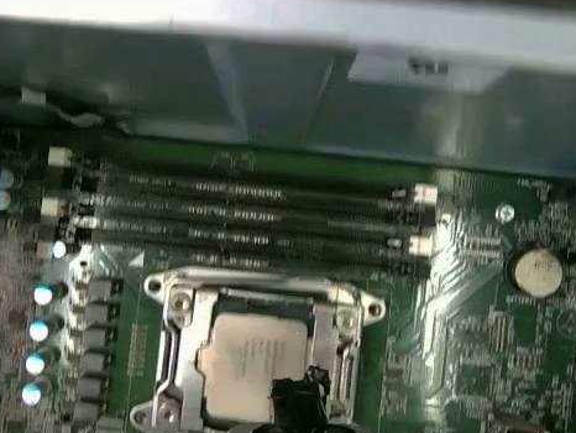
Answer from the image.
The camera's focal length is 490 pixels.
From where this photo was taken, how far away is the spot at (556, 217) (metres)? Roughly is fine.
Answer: I'd say 0.22 metres.
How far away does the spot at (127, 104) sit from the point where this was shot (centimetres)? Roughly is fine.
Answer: Maybe 17 centimetres.
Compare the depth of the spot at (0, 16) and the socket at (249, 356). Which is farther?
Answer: I think the socket at (249, 356).
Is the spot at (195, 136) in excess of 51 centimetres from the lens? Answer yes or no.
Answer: no
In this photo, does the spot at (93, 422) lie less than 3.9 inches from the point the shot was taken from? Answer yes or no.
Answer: no
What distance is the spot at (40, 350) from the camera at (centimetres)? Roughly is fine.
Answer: Roughly 21 centimetres from the viewpoint.
